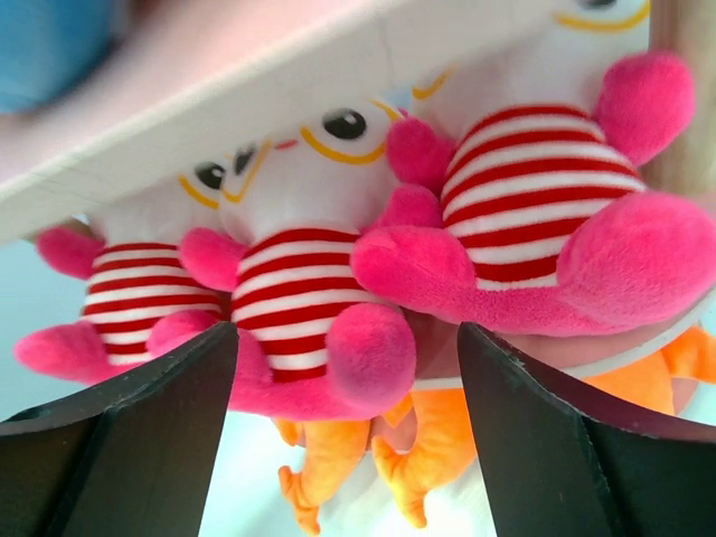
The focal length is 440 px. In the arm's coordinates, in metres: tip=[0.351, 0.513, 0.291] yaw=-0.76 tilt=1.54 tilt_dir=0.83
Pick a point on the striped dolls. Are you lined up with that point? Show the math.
Striped dolls: pixel (370, 356)
Spot straight below the gripper: (346, 331)
Offset right in the image ≈ -0.001 m
Offset up in the image ≈ 0.001 m
Image right, in the arm's axes = (cos(yaw), sin(yaw)) = (cos(-0.76), sin(-0.76)) = (0.725, -0.689)
Image up, in the arm's axes = (-sin(yaw), cos(yaw)) = (0.689, 0.725)
Move = offset right × image right + offset up × image up = -0.001 × (0.725, -0.689) + 0.001 × (0.689, 0.725) = (0.000, 0.001) m
New position = tip + move = (0.351, 0.513) + (0.000, 0.001) = (0.351, 0.514) m
Distance to move = √(0.000² + 0.001²) = 0.001 m
Lined up (within 0.02 m)? 0.001 < 0.02, so yes
